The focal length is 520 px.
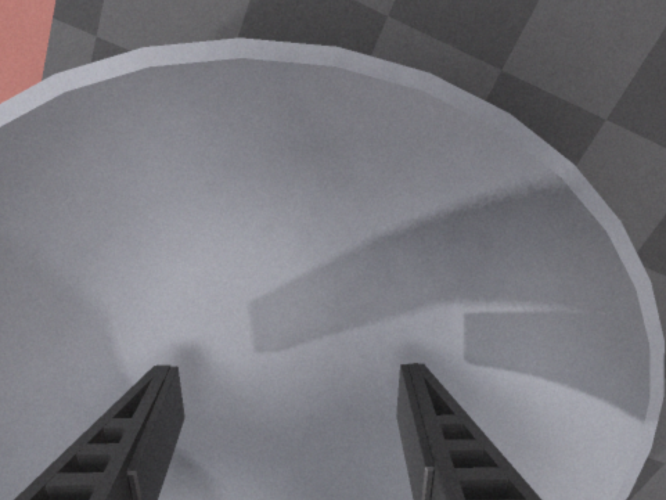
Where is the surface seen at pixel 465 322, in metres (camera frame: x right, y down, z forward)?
(0.036, 0.019, 0.140)

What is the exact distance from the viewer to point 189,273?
5.31 inches

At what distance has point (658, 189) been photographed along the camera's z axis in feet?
0.430

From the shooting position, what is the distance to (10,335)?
5.10 inches

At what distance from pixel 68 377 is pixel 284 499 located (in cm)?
7.8

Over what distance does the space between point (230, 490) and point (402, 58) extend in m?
0.140

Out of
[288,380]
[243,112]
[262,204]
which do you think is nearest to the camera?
[243,112]

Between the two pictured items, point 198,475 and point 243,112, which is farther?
point 198,475

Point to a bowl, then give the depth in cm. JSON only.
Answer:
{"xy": [301, 281], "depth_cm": 13.6}

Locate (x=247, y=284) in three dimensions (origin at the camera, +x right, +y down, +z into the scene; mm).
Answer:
(-23, 9, 137)

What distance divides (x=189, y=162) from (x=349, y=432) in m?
0.095

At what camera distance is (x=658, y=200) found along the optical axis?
13.2cm

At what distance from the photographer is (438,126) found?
9.6 cm

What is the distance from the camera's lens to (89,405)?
0.490ft

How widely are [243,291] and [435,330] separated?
5.4 cm

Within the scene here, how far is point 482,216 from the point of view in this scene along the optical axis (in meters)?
0.116

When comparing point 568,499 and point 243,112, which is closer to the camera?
point 243,112

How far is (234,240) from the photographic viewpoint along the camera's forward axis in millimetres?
131
